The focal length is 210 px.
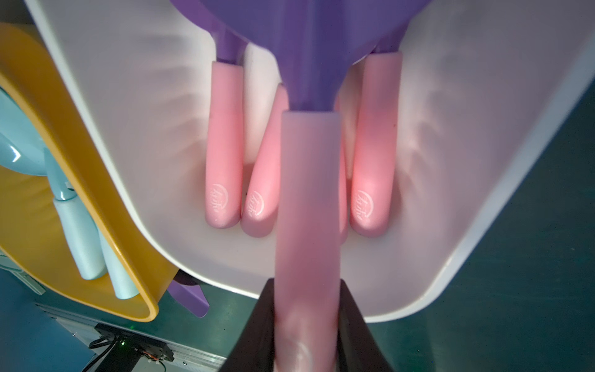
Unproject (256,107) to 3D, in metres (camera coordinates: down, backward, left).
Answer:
(-0.041, -0.135, 0.027)

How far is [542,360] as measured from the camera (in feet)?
0.643

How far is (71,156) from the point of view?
4.24 inches

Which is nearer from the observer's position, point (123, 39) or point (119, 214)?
point (123, 39)

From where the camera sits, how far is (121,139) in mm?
99

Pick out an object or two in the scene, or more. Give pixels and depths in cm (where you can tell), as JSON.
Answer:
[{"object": "white box", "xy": [450, 161], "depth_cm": 8.9}, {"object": "purple shovel", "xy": [308, 176]}]

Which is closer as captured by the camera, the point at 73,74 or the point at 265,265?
the point at 73,74

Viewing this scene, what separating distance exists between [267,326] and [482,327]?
23.5cm

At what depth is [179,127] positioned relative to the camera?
0.422ft

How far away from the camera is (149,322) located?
41.4 centimetres

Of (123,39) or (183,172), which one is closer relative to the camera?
(123,39)

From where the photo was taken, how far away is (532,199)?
0.127 meters

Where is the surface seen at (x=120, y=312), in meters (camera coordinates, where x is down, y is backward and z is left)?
(0.129, -0.212, 0.181)

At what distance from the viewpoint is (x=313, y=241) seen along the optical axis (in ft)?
0.207

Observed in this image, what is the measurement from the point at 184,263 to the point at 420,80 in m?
0.167

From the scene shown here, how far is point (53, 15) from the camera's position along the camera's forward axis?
0.071 m

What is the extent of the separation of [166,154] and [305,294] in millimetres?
109

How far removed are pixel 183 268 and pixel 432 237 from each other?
0.465 ft
